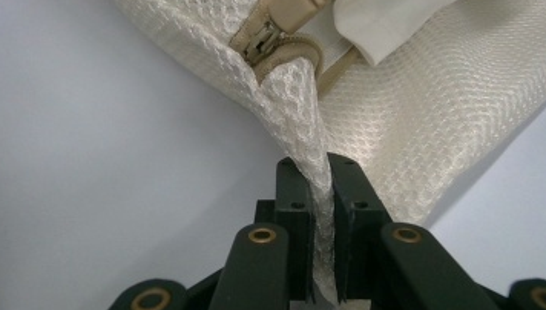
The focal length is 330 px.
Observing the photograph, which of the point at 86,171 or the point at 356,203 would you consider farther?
the point at 86,171

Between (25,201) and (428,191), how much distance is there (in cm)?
12.9

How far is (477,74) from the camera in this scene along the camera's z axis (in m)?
0.14

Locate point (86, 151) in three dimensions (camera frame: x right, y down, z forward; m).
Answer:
(-0.067, -0.001, 0.121)

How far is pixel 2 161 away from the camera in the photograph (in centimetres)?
11.8

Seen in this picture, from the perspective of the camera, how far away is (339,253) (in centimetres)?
8.0

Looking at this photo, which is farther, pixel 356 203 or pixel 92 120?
pixel 92 120

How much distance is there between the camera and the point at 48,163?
4.63 inches

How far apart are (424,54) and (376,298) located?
0.387 feet

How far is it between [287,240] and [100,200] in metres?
0.07

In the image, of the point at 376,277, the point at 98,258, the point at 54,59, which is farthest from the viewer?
the point at 54,59

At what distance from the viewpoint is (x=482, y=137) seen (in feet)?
0.38

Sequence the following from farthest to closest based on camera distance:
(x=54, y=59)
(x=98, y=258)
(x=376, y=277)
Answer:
(x=54, y=59), (x=98, y=258), (x=376, y=277)

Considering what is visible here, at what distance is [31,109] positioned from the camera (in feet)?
0.42

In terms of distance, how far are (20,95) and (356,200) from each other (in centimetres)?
13.5

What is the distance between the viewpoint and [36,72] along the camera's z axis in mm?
139

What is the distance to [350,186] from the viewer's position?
8.3 cm

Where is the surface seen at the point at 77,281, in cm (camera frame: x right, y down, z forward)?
(-5.7, 3.7, 9.7)

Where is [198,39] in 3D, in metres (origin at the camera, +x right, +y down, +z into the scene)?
(-0.021, -0.032, 0.094)

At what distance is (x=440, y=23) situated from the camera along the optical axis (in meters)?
0.17
